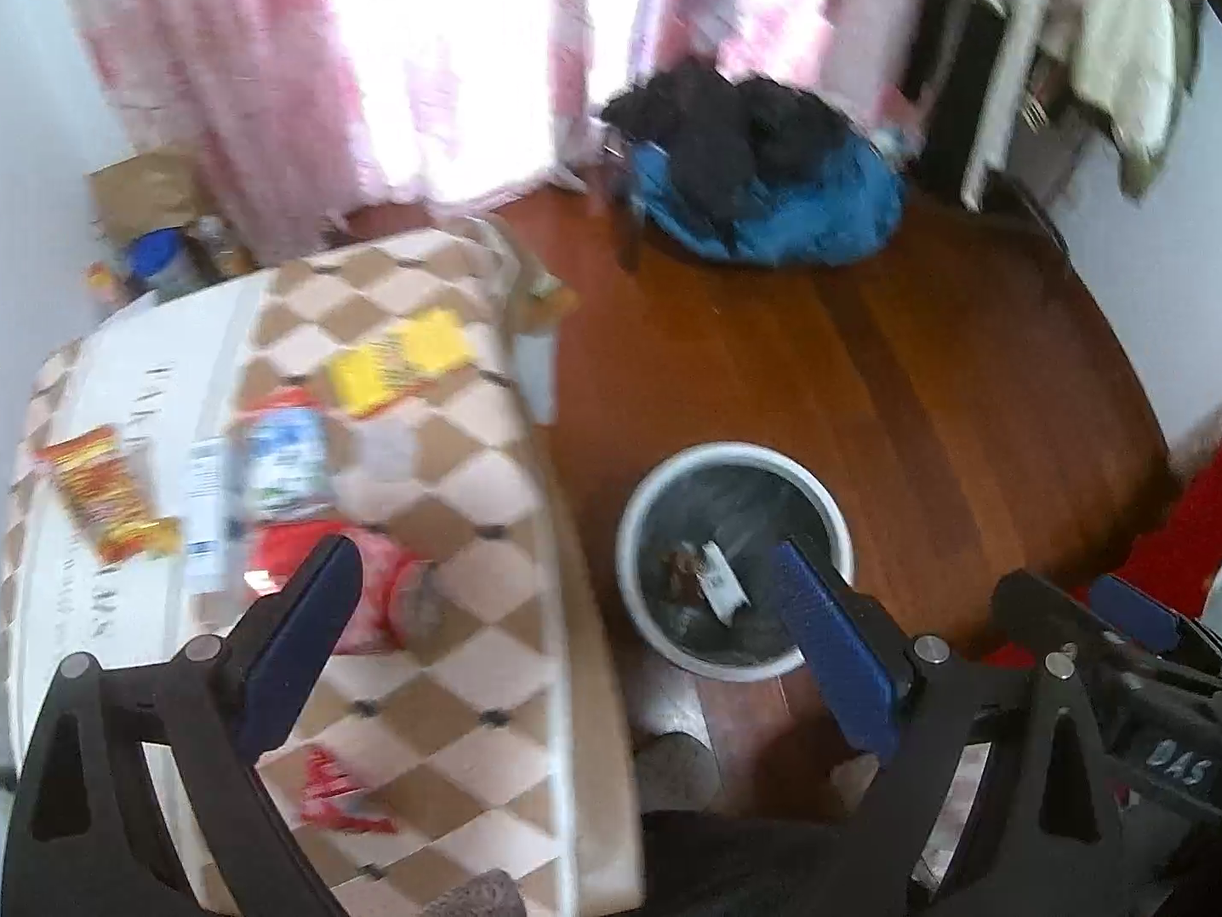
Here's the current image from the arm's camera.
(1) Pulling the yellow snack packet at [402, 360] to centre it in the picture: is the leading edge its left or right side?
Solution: right
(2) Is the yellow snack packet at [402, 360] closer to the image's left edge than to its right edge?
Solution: yes
